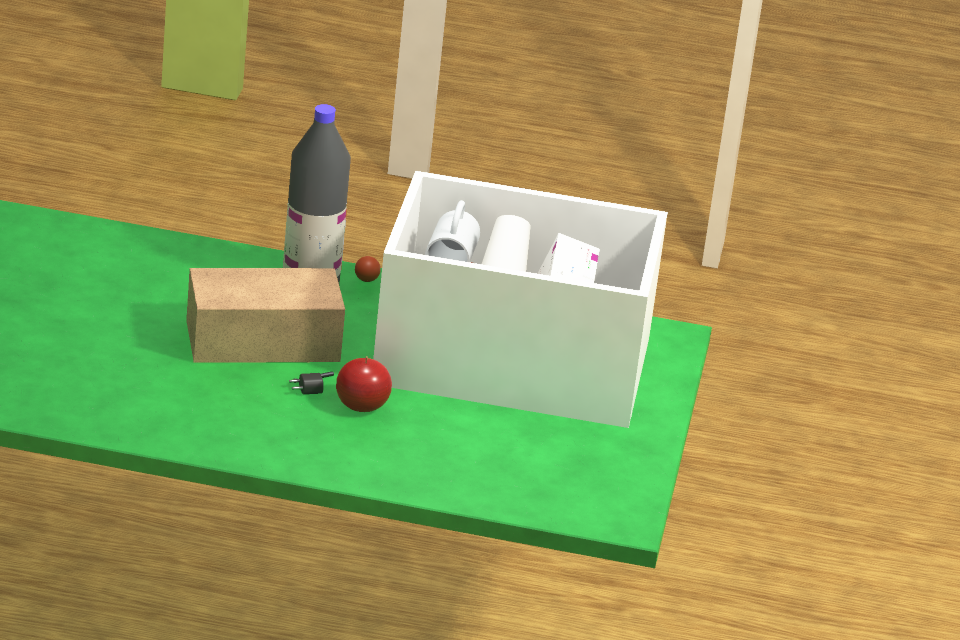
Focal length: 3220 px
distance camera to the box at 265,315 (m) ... 4.66
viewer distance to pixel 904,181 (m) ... 6.76
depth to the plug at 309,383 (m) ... 4.63
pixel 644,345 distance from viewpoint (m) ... 4.73
